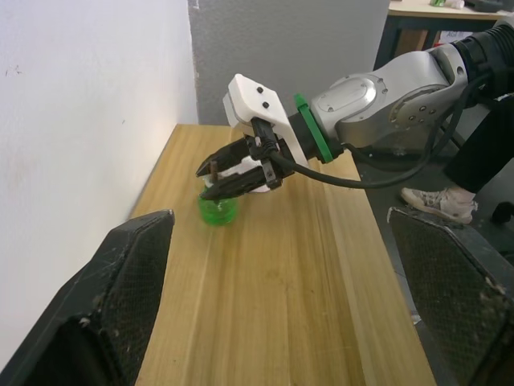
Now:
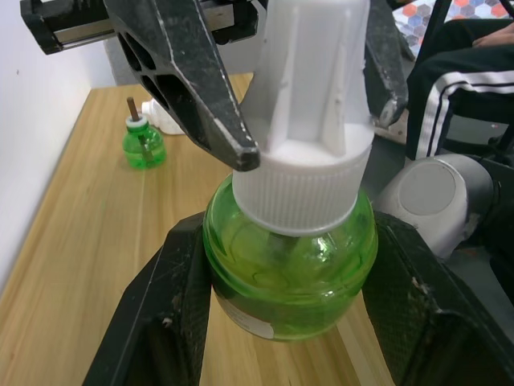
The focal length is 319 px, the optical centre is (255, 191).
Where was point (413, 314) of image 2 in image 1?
on the gripper
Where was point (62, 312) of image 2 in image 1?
hidden
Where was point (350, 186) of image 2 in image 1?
moved
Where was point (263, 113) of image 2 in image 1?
moved
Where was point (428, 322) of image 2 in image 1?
on the gripper
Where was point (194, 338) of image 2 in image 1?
on the gripper
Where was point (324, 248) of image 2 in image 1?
out of view
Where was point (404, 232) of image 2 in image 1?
on the gripper
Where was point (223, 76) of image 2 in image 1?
moved
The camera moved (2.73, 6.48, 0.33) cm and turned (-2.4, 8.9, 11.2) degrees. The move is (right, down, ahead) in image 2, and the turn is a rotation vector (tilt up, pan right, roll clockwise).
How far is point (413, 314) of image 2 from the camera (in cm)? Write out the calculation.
Match in image 1: it moves with the camera, so can't triangulate
Depth ~ 6.1 cm
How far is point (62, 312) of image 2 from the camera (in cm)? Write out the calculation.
Match in image 1: hidden, so can't triangulate
Depth ~ 24.4 cm
